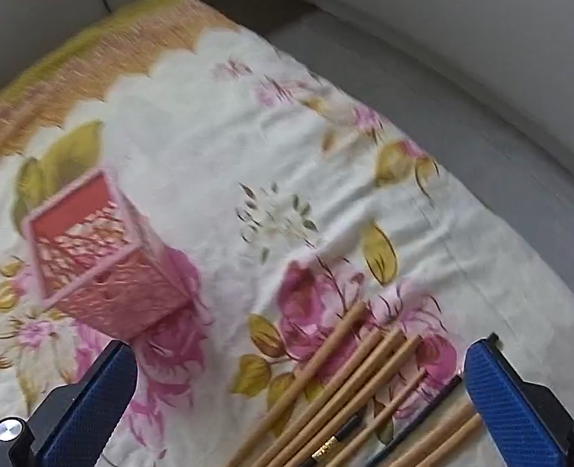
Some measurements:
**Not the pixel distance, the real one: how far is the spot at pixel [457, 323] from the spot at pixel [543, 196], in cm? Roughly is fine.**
Around 53 cm, point to point.

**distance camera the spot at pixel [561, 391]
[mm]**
The camera is 224 mm from the spot at pixel [561, 391].

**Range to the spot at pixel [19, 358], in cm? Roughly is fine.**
The camera is 30 cm from the spot at pixel [19, 358].

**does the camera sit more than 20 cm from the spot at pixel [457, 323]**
Yes

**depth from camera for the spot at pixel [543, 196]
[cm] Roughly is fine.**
Close to 64 cm.

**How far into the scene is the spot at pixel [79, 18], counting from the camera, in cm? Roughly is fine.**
That's 88 cm.

